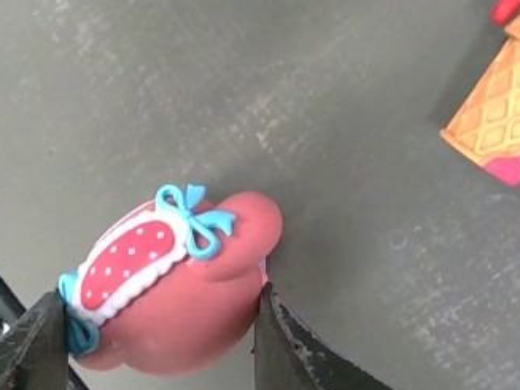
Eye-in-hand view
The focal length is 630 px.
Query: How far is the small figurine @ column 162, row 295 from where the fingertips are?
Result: 0.8 inches
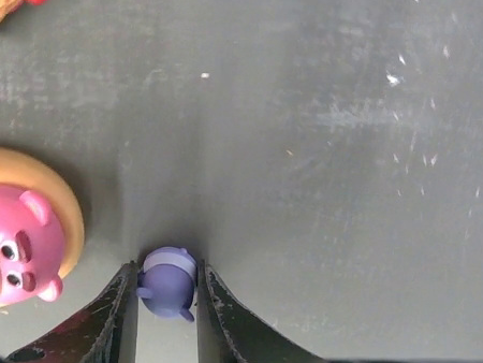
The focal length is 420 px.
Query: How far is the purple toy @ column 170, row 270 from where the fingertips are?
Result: 0.4 inches
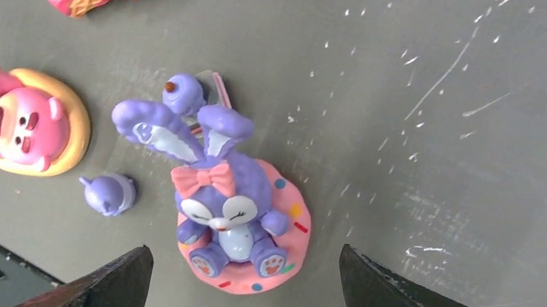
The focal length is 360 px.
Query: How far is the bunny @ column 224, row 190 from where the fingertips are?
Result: 1.5 inches
